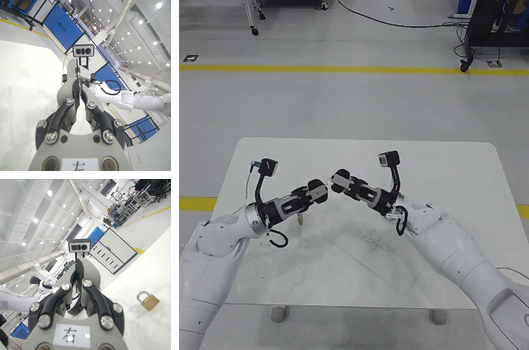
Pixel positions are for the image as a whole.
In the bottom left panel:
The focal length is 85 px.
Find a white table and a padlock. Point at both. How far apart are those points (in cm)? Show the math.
White table: pixel (162, 262), depth ≈ 30.1 cm
Padlock: pixel (147, 301), depth ≈ 22.9 cm
Offset across the image ≈ 16.6 cm
Depth offset = 30.1 − 22.9 = 7.2 cm
Distance = √(offset across the image² + depth offset²) = √(16.6² + 7.2²) = 18.1 cm
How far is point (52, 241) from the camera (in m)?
6.208
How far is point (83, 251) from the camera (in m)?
0.258
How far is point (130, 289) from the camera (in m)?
0.360
